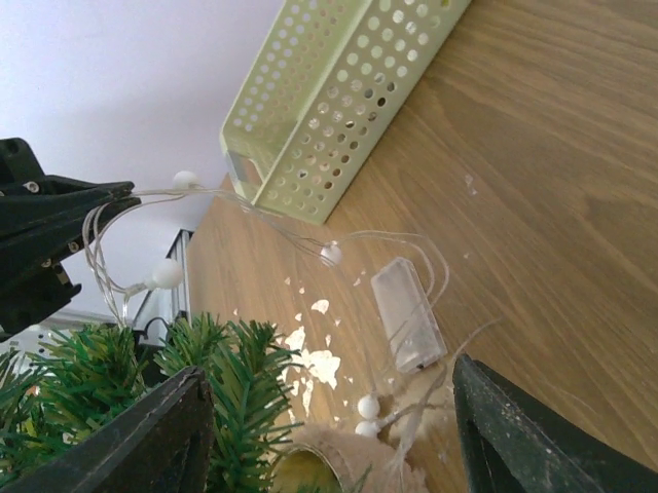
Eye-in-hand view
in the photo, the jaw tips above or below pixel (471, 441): above
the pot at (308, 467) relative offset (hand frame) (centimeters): 1.3 left, then 14.9 down, then 8.3 forward
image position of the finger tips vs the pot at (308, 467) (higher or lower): higher
